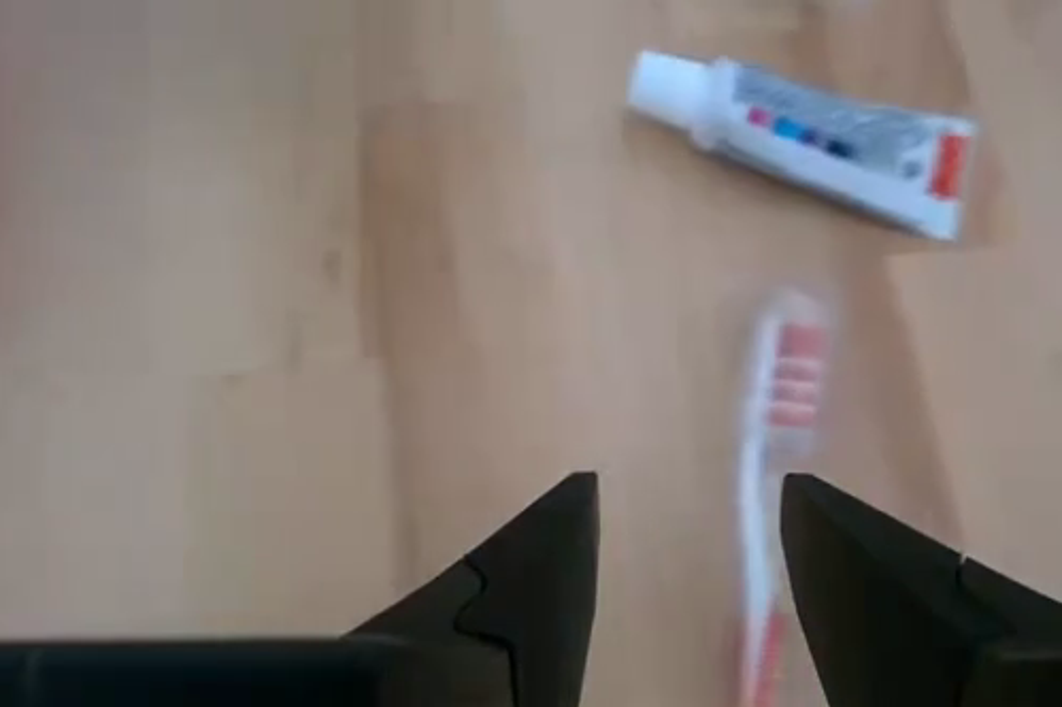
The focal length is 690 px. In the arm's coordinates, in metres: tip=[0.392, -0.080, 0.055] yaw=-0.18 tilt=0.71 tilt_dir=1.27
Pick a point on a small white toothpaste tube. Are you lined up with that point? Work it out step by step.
Small white toothpaste tube: at (877, 156)
Where the gripper would land if it went straight down: (648, 556)
Error right in the picture ≈ 0.063 m
Error up in the picture ≈ 0.107 m
Picture right, in the arm's axes = (cos(yaw), sin(yaw)) = (cos(-0.18), sin(-0.18)) = (0.984, -0.179)
Picture up, in the arm's axes = (-sin(yaw), cos(yaw)) = (0.179, 0.984)
Move = error right · picture right + error up · picture up = 0.063 · (0.984, -0.179) + 0.107 · (0.179, 0.984) = (0.081, 0.094) m
New position = tip + move = (0.392, -0.080) + (0.081, 0.094) = (0.473, 0.014) m
Length of the move = √(0.081² + 0.094²) = 0.124 m
Lined up (within 0.02 m)? 0.124 ≥ 0.02, so no
